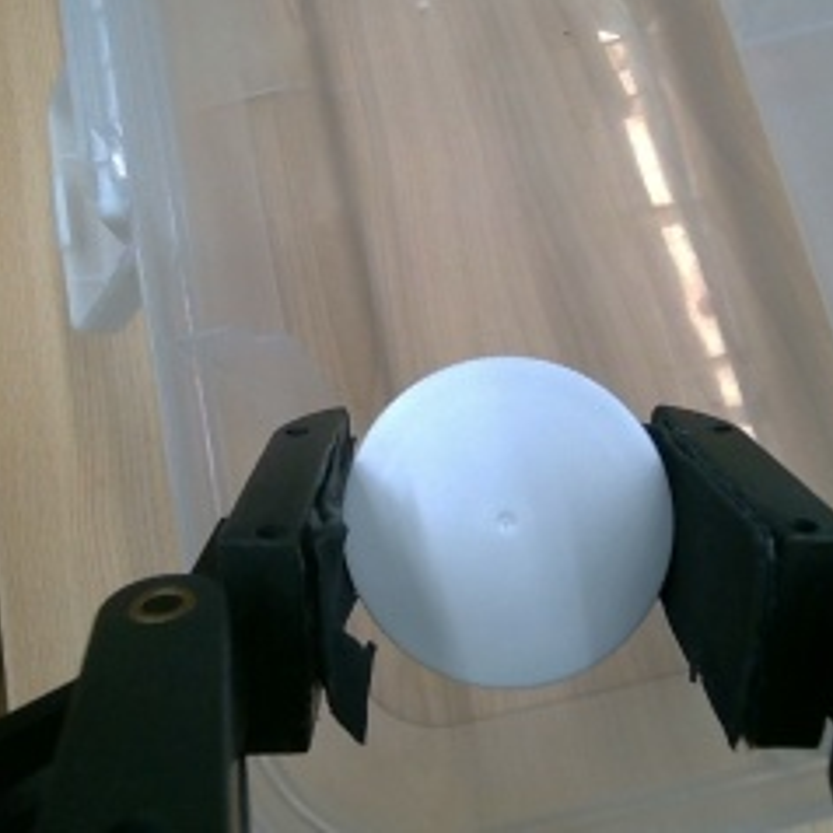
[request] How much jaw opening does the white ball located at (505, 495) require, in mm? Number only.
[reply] 35
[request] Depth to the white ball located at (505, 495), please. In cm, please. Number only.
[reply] 7.9
